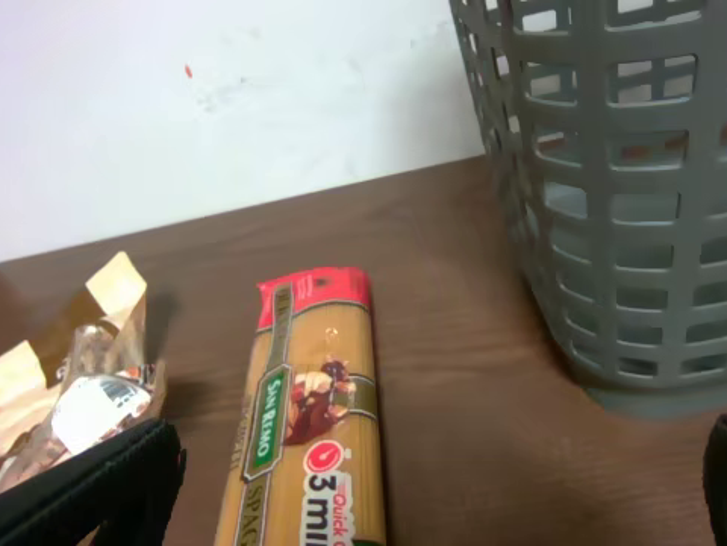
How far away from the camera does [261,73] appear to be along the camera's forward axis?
566mm

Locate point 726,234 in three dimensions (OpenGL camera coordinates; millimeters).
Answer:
(136, 15, -171)

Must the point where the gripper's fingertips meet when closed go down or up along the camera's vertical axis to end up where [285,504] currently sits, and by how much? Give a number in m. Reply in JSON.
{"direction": "down", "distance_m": 0.074}

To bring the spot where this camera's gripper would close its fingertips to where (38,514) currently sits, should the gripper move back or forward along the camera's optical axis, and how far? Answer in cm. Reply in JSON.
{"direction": "back", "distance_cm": 2.7}

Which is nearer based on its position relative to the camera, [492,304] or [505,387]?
[505,387]

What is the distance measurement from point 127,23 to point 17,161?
0.741 feet

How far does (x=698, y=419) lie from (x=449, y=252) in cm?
24.5

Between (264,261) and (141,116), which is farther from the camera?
(141,116)

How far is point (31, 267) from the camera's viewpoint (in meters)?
0.664

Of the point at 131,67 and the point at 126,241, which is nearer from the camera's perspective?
the point at 131,67

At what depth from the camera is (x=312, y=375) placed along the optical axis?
302 mm

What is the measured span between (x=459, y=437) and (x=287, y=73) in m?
0.450

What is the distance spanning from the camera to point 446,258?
0.437 meters

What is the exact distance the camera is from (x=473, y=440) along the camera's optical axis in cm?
27.7

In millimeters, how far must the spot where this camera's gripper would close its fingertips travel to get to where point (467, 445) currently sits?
198

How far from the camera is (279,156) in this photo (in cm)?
61.9

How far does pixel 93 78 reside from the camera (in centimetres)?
57.4

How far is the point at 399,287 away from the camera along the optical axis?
420mm

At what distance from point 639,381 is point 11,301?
0.646 meters

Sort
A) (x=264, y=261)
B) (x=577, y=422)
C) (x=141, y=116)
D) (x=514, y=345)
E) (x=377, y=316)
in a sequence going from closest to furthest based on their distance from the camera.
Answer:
(x=577, y=422), (x=514, y=345), (x=377, y=316), (x=264, y=261), (x=141, y=116)

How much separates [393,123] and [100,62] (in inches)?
12.84

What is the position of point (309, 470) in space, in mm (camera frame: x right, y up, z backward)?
(-26, -98, -246)

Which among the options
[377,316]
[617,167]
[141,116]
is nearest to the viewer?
[617,167]

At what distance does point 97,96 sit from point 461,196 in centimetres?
42.4

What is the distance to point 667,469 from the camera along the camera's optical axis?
0.275ft

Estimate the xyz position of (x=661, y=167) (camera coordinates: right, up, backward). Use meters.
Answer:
(0.101, 0.036, -0.157)

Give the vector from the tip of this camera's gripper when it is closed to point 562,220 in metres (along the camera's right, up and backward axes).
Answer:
(0.073, 0.055, -0.100)
